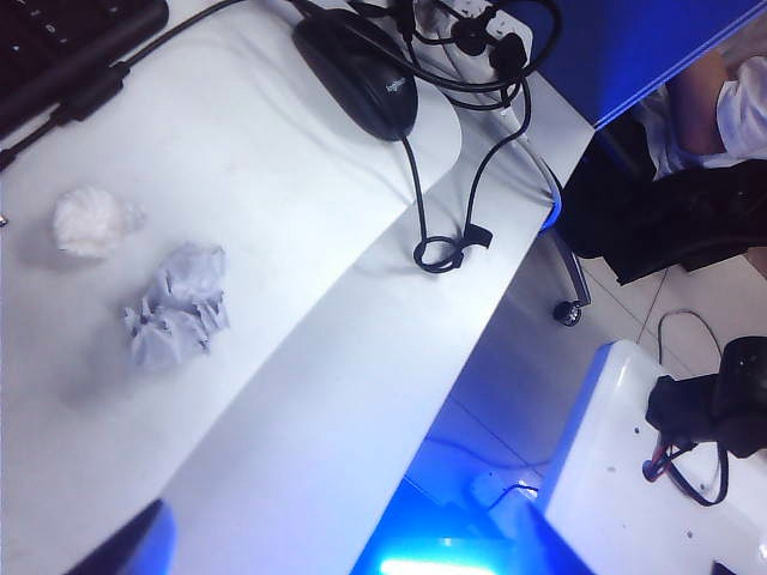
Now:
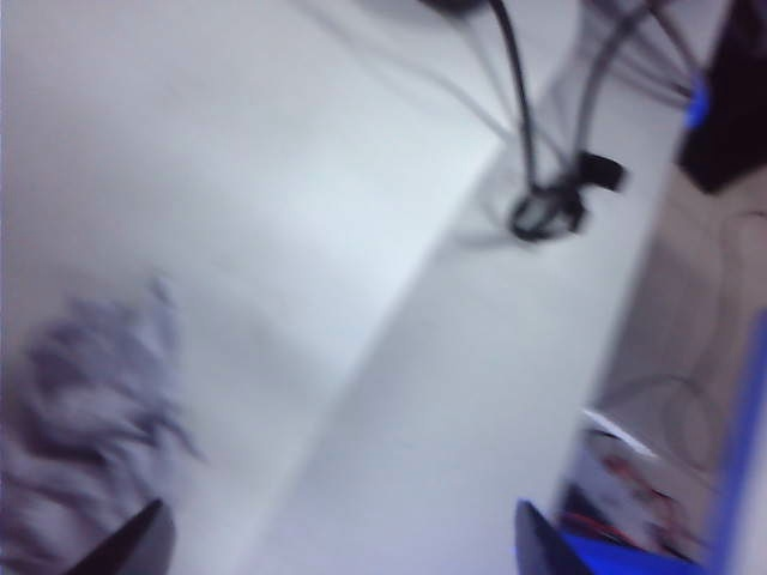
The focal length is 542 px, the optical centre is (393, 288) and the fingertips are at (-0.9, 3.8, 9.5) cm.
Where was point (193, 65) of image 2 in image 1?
[242, 152]
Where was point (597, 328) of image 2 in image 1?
[472, 333]
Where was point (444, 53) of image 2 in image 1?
[378, 160]
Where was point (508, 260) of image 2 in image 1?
[415, 283]
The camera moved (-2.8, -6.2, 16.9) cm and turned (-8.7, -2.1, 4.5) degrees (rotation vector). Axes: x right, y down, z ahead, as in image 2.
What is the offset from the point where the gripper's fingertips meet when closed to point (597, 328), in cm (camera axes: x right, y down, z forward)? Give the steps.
Same point in image 1: (472, 333)
Lens distortion: small
With the camera's turn undone = (472, 333) rotated by (8.7, 2.1, -4.5) degrees = (492, 243)
Shift in x = 492 − 597 = -105 px
Pixels from centre = 492 − 393 = 99 px
Depth = (focal length × move right − pixels from centre × move ahead) / shift = (542 × (-2.8) − 99 × 16.9) / (-105) = (-1517.6 − 1673.1) / (-105) = -3190.7 / (-105) = 30.4 cm
Right of the camera = (x − centre x) × depth / focal length = (597 − 393) × 30.4 / 542 = 11.4 cm
Down from the camera = (y − centre y) × depth / focal length = (328 − 288) × 30.4 / 542 = 2.2 cm
Offset = (right, down, depth) − fingertips = (11.4, 2.2, 30.4) − (-0.9, 3.8, 9.5) = (12.3, -1.6, 20.9) cm
Is that point where the fingertips would close? no
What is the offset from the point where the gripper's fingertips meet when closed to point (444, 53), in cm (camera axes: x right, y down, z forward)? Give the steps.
Same point in image 1: (378, 160)
Lens distortion: small
With the camera's turn undone = (378, 160) rotated by (8.7, 2.1, -4.5) degrees = (384, 70)
Shift in x = 384 − 444 = -60 px
Pixels from centre = 384 − 393 = -9 px
Depth = (focal length × move right − pixels from centre × move ahead) / shift = (542 × (-2.8) − (-9) × 16.9) / (-60) = (-1517.6 − (-152.1)) / (-60) = -1365.5 / (-60) = 22.8 cm
Right of the camera = (x − centre x) × depth / focal length = (444 − 393) × 22.8 / 542 = 2.1 cm
Down from the camera = (y − centre y) × depth / focal length = (53 − 288) × 22.8 / 542 = -9.9 cm
Offset = (right, down, depth) − fingertips = (2.1, -9.9, 22.8) − (-0.9, 3.8, 9.5) = (3.0, -13.7, 13.3) cm
Is that point where the fingertips would close? no
